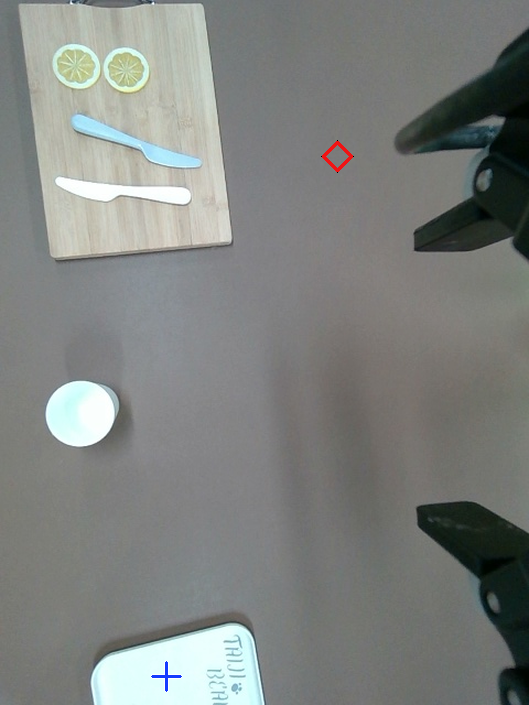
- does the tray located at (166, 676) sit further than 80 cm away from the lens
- no
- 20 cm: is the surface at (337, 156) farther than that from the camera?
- yes
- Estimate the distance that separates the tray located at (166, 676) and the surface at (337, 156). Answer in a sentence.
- The direct distance between the tray located at (166, 676) and the surface at (337, 156) works out to 77.0 cm.
